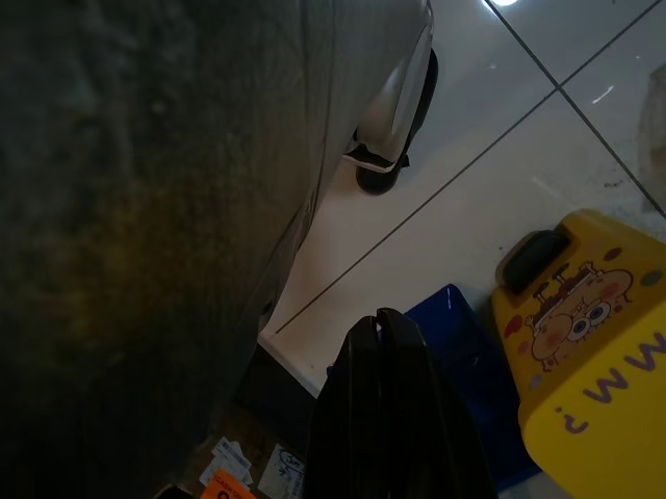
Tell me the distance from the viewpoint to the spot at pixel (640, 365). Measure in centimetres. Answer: Approximately 35.5 centimetres.
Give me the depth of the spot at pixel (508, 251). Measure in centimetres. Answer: Approximately 62.1 centimetres.
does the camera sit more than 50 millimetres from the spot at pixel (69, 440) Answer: Yes.
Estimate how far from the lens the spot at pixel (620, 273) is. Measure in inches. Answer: Approximately 16.4 inches.
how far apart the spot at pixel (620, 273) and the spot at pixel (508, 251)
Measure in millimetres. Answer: Approximately 206 millimetres.
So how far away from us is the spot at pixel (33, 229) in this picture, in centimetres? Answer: Approximately 6.9 centimetres.
